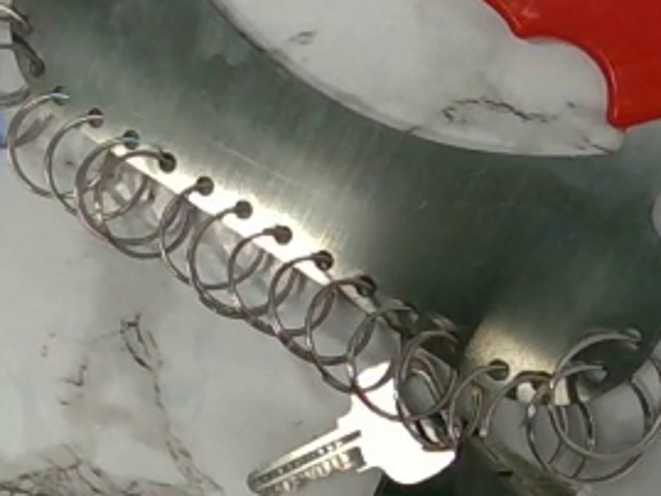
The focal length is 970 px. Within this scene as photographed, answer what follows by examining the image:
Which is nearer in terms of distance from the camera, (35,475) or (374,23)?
(374,23)

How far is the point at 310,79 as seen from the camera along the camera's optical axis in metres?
0.196

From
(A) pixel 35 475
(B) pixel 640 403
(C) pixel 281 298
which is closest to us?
(B) pixel 640 403

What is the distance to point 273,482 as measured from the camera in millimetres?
211

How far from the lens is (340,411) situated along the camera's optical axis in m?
0.204

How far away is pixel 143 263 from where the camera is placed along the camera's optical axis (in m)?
0.216

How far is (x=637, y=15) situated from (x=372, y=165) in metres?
0.054

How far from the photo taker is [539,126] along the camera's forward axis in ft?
0.595

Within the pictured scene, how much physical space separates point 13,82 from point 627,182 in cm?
13.6

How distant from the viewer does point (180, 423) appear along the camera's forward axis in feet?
0.718

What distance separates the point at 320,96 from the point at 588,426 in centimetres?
8.1

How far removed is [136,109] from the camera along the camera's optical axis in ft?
0.685

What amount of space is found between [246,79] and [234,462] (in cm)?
8.4

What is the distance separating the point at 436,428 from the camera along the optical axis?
192 mm

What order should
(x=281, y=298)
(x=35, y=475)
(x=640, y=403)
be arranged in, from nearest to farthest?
(x=640, y=403) → (x=281, y=298) → (x=35, y=475)

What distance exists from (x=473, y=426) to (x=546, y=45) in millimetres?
72

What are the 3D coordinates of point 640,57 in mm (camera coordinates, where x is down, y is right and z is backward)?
(-31, 51, -168)

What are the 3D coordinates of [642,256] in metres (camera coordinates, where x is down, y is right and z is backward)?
(0.002, 0.054, -0.175)

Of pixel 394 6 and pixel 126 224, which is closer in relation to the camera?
pixel 394 6

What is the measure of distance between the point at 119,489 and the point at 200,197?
7.7 cm

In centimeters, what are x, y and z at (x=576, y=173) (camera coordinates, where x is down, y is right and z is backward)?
(-1.3, 4.3, -17.8)

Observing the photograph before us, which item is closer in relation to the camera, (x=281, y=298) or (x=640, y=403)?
(x=640, y=403)

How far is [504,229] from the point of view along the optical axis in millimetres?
184
